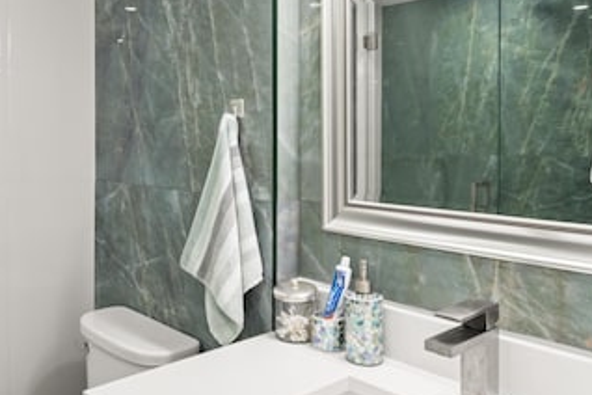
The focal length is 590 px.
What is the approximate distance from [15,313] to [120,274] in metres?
0.36

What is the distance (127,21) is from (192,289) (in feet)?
2.91

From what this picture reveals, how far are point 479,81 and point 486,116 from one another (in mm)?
70

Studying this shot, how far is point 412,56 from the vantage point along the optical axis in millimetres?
1286

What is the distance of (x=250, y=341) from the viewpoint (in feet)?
4.49

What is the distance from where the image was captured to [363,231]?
4.46ft

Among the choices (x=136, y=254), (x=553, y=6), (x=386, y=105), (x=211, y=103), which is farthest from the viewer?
(x=136, y=254)

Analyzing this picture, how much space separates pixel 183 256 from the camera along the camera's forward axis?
1510 millimetres

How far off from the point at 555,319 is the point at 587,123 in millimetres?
336

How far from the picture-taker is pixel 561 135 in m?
1.10

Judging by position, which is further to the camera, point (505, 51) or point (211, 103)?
point (211, 103)

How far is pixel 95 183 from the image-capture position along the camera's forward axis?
203 centimetres

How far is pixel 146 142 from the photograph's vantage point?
180cm

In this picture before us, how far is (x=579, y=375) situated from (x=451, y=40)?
63 cm

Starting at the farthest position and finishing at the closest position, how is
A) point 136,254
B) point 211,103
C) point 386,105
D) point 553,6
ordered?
point 136,254, point 211,103, point 386,105, point 553,6

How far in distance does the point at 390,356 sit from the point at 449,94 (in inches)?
21.7

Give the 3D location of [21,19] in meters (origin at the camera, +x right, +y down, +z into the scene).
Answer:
(-0.89, -0.58, 1.76)

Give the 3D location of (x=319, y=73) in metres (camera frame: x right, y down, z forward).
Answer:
(0.05, -0.30, 1.42)

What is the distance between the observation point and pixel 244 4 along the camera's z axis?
4.75 ft

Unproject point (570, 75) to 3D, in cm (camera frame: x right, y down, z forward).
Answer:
(45, -21, 107)

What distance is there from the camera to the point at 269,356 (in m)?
1.28

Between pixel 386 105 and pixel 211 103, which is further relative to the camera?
pixel 211 103

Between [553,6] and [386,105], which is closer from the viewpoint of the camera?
[553,6]
